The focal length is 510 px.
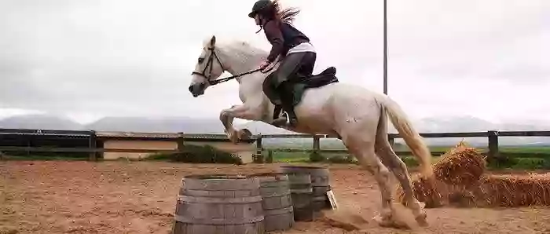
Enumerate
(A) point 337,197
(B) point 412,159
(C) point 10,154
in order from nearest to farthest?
1. (A) point 337,197
2. (B) point 412,159
3. (C) point 10,154

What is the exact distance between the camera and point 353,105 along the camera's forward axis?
15.8 feet

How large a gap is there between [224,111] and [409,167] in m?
9.07

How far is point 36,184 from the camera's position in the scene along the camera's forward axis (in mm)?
8328

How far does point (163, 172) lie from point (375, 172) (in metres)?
8.03

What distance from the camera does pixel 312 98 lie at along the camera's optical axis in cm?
494

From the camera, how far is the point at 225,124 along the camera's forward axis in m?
5.23

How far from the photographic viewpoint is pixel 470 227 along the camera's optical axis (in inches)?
191

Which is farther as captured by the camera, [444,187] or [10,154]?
[10,154]

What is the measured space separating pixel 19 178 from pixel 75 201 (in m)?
3.77

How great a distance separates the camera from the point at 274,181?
4.68 m

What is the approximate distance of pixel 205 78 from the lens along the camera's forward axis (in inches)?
219

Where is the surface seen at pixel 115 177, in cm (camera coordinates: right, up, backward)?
(-319, -122, -1020)

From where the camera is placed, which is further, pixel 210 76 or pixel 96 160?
pixel 96 160

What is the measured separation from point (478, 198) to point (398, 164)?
1784 millimetres

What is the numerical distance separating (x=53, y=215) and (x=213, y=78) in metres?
2.17

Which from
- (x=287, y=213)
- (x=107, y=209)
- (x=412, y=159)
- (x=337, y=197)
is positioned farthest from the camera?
(x=412, y=159)

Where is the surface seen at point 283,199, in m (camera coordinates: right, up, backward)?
(0.08, -0.77, -4.72)

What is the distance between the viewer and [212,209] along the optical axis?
4.03m

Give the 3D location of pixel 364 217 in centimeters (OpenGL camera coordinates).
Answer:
(98, -109, -554)

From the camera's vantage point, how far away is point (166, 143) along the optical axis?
18953 millimetres

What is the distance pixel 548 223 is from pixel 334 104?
2447mm
